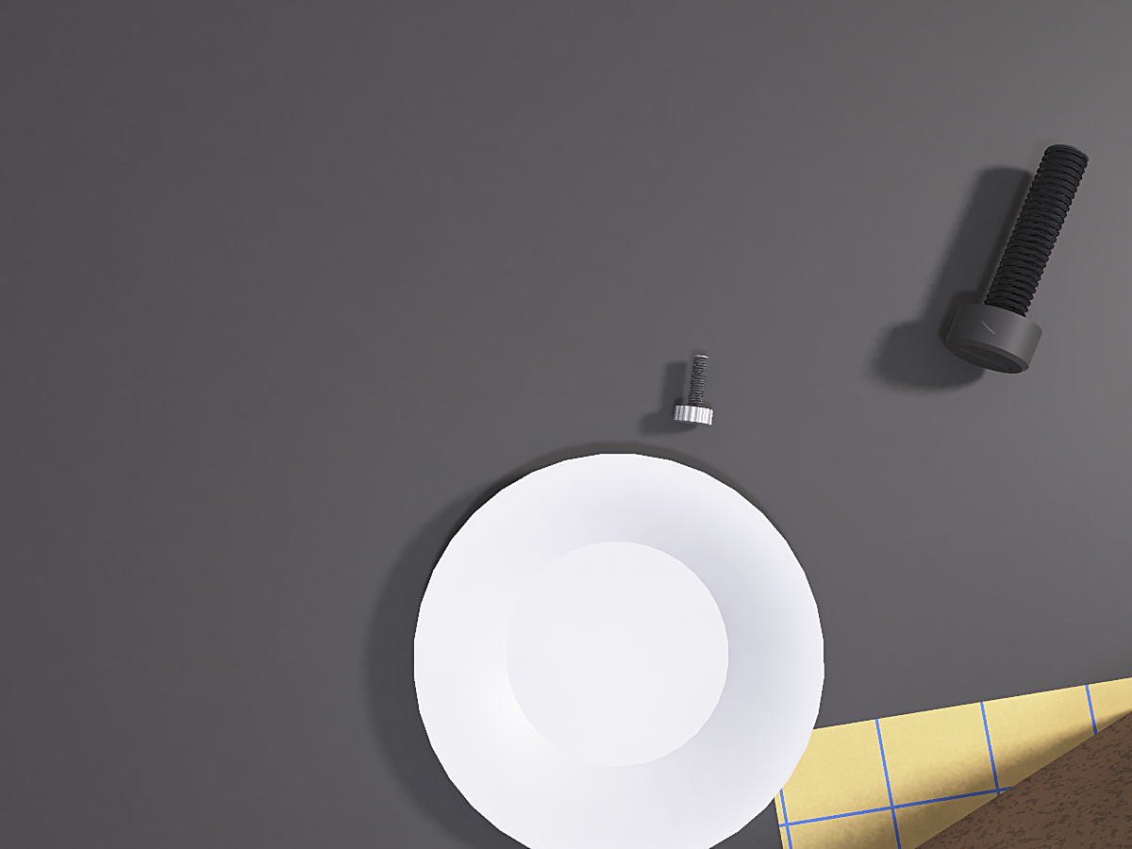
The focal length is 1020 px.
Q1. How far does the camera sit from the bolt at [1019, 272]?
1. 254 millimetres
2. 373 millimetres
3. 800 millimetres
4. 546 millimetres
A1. 2

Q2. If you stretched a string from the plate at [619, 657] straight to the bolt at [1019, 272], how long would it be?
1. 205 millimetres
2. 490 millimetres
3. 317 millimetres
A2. 1

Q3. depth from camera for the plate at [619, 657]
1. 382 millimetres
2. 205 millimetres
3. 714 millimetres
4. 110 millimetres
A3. 1

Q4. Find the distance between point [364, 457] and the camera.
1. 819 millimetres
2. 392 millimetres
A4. 2

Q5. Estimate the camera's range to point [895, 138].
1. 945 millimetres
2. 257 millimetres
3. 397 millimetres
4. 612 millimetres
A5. 3

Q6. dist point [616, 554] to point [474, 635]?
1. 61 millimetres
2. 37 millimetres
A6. 1

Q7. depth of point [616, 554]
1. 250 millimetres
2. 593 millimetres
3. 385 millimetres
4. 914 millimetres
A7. 3

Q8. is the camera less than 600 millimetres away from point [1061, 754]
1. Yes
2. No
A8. 1

